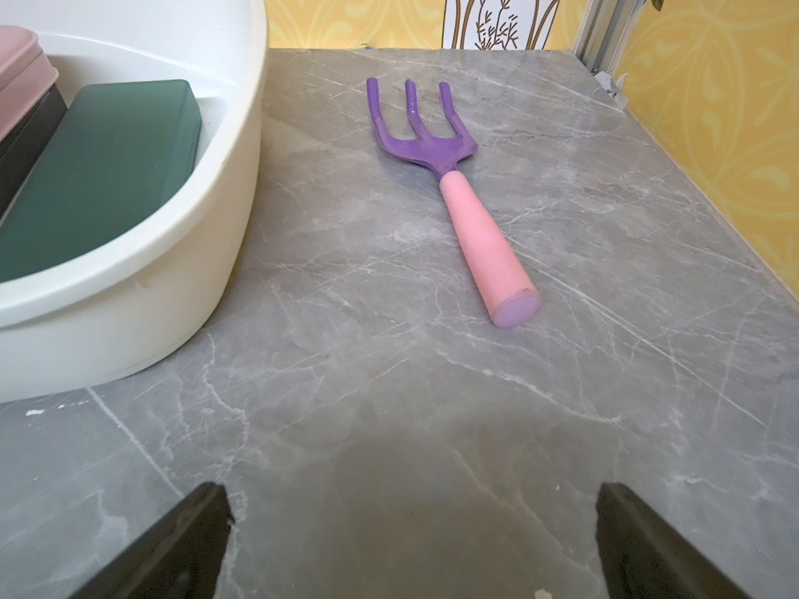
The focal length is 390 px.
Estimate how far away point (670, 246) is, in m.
0.254
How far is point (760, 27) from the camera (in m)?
0.302
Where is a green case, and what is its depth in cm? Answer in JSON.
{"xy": [115, 162], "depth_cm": 21.9}
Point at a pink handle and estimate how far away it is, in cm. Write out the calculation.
Position in the image: (508, 293)
Edge pixels: (465, 258), (505, 238)
Span in pixels = √((505 - 465)² + (258 - 238)²) = 45 px
Actual span ≈ 2.3 cm
Depth = focal length × actual span / span in pixels = 390 × 2.3 / 45 = 19.9 cm
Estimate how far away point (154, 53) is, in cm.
29.3
